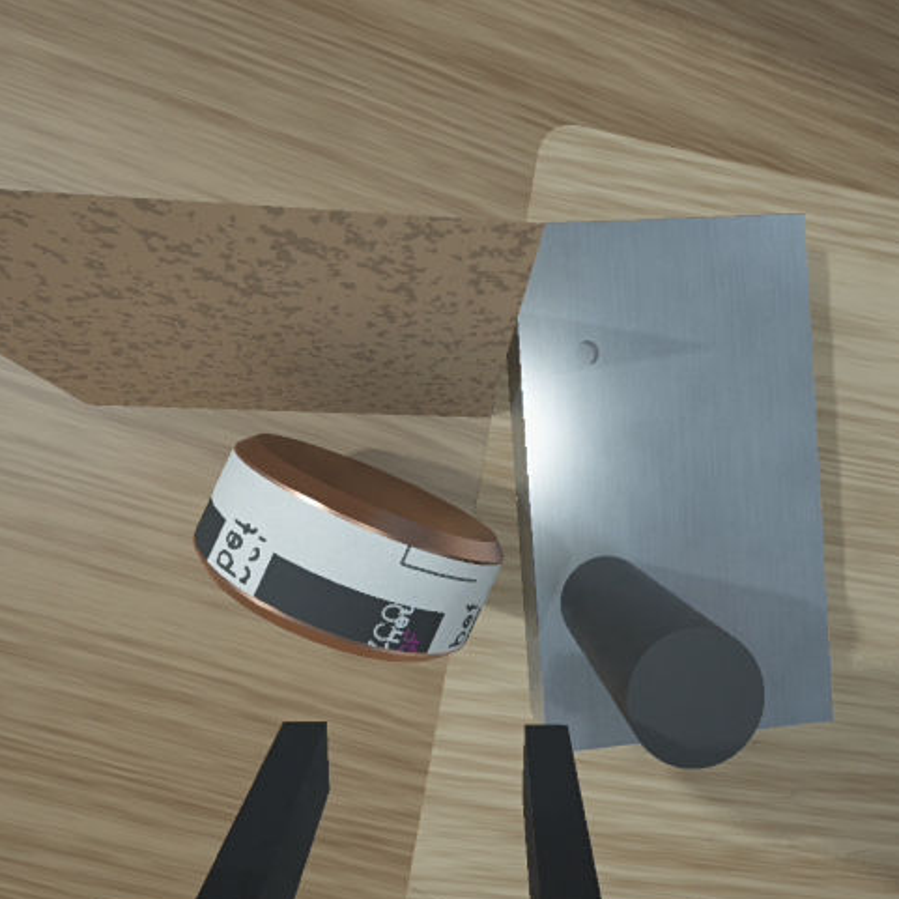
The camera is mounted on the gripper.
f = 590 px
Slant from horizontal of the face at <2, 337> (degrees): 73 deg
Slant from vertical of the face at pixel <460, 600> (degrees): 40 deg
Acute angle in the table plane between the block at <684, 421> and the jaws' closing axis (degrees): 85 deg
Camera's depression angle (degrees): 87 deg
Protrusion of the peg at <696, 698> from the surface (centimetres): 7cm
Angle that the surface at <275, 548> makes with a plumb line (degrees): 69 deg
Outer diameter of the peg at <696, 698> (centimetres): 3cm
